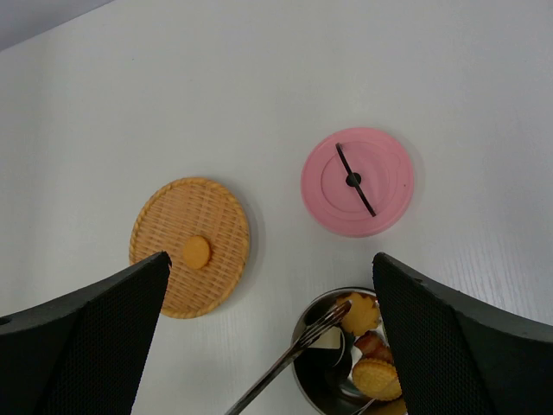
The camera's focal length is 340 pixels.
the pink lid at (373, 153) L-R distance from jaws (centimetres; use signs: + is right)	+11.1
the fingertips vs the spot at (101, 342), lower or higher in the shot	higher
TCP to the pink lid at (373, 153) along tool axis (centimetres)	20.5
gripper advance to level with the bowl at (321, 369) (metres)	0.014
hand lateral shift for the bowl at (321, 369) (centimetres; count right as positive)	+4.9
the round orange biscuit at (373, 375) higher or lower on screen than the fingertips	lower
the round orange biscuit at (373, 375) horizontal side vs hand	right
